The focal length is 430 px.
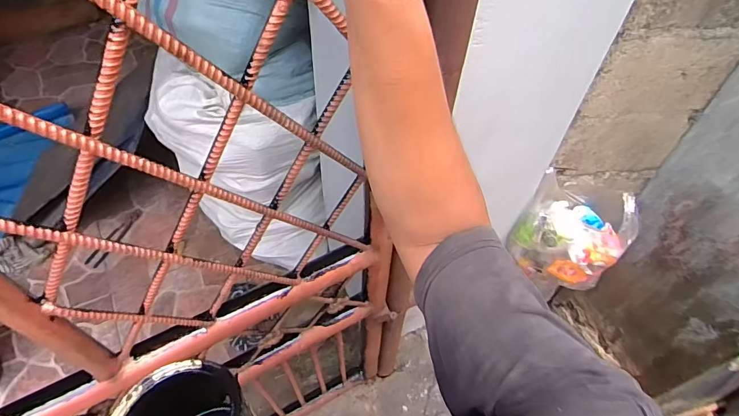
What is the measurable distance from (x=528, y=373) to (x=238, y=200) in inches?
11.78

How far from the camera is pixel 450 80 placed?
43.9 cm

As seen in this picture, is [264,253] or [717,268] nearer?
[717,268]

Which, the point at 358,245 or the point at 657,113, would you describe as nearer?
the point at 358,245

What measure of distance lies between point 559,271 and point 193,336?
0.852 metres

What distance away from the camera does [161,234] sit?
1.432 metres

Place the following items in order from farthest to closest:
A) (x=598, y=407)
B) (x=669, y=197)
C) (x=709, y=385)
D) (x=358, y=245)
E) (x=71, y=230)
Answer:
1. (x=709, y=385)
2. (x=669, y=197)
3. (x=358, y=245)
4. (x=71, y=230)
5. (x=598, y=407)

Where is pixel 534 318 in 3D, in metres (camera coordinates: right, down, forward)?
(0.112, 0.075, 0.288)

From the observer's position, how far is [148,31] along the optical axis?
0.884ft

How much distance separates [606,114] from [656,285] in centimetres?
48.6

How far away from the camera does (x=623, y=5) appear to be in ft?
2.188

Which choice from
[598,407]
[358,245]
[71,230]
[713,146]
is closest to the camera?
[598,407]

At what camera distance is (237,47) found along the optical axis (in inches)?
33.30

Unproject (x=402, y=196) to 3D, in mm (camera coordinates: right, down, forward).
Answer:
(24, -8, 308)

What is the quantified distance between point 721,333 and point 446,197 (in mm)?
1037

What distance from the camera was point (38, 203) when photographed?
1245 millimetres

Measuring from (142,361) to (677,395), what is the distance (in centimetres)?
166.1

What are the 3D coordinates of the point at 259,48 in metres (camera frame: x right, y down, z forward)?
(-0.085, -0.124, 0.330)

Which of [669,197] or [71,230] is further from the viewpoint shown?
[669,197]

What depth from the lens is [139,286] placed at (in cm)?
132.2

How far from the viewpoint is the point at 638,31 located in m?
0.739

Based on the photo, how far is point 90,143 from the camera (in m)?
0.302

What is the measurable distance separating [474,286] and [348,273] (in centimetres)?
35.2
